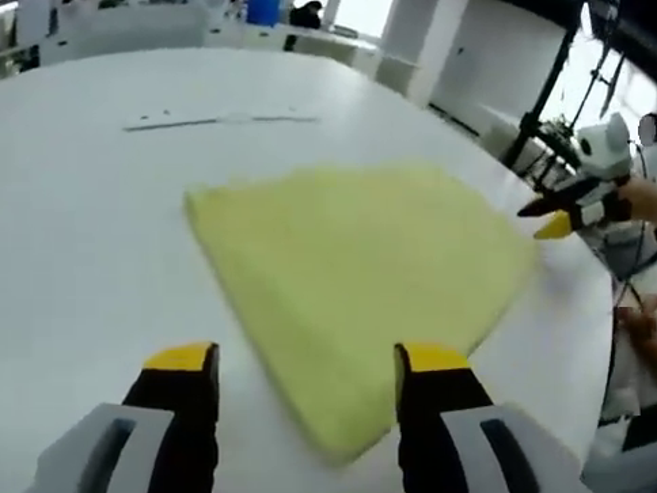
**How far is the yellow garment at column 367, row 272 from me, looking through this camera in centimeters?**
21.6 cm

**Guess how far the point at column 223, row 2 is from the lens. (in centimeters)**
145.3 cm

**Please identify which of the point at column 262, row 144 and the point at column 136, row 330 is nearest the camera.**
the point at column 136, row 330

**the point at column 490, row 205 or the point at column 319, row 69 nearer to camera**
the point at column 490, row 205

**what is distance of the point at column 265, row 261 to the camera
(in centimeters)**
19.4 cm

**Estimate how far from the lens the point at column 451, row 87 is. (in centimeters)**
407.8 cm

